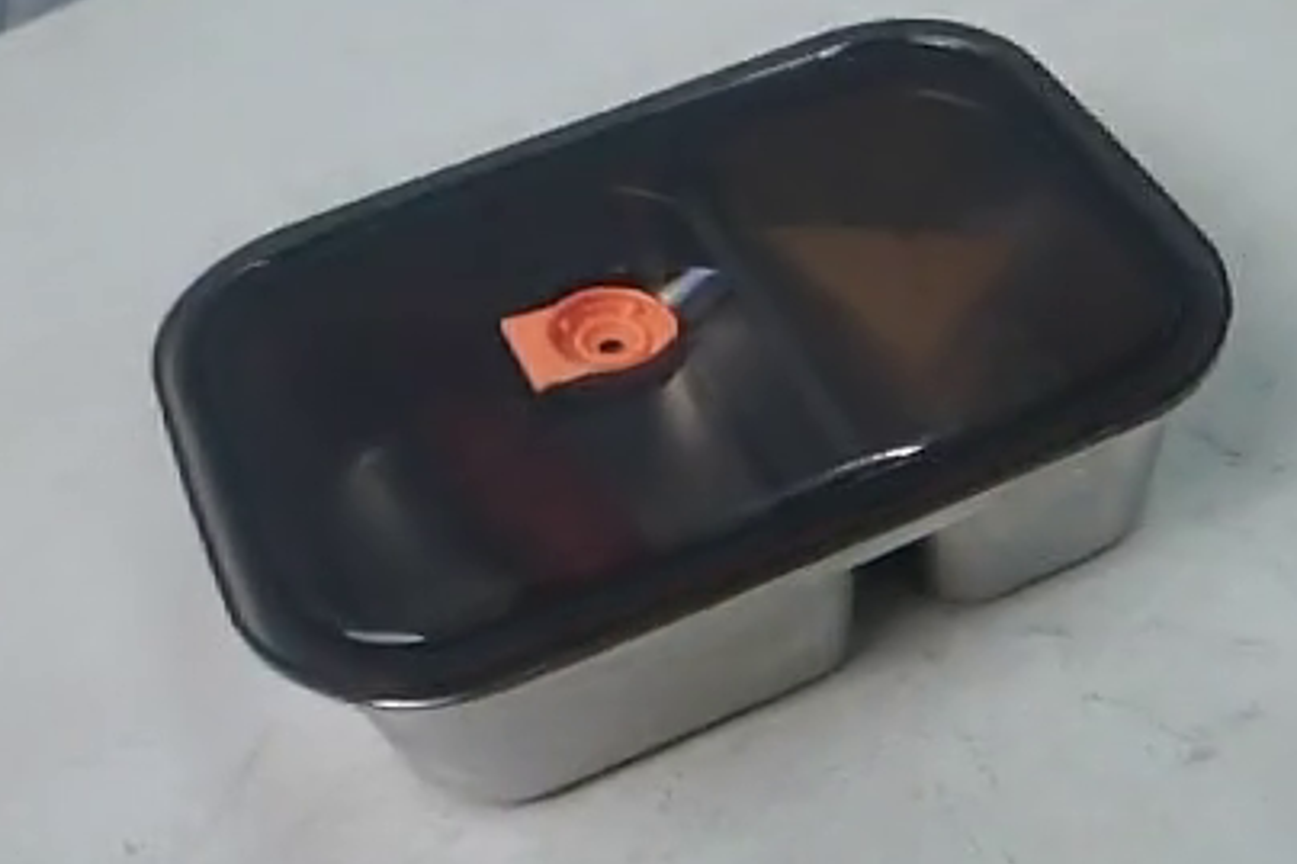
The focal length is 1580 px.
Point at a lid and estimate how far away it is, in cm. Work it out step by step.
Position in the image: (592, 377)
Opposite edges: (203, 527), (1146, 180)
Apparent size = sqrt((1146 - 203)^2 + (527 - 180)^2) = 1005 px
Actual size ≈ 22.2 cm
Distance = focal length * actual size / apparent size = 1580 * 22.2 / 1005 = 34.9 cm
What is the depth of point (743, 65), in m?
0.411
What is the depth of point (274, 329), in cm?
36.5
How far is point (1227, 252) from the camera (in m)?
0.455
